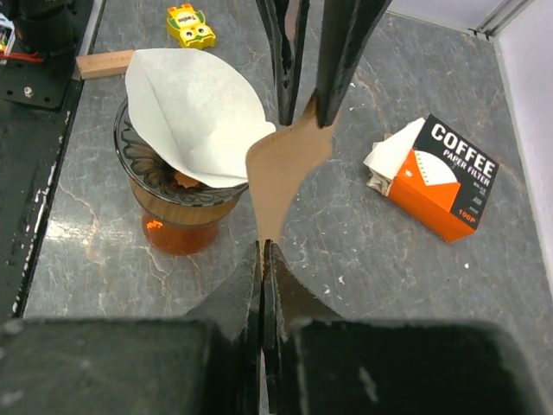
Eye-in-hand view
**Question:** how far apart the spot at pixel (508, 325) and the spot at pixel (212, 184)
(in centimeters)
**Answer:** 51

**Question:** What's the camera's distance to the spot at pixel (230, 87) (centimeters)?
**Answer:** 26

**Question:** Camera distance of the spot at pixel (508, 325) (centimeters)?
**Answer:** 53

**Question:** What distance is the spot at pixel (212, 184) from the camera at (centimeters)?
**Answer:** 23

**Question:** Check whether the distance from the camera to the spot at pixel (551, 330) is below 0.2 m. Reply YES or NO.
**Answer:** NO

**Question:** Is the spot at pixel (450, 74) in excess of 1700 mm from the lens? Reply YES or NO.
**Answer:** NO

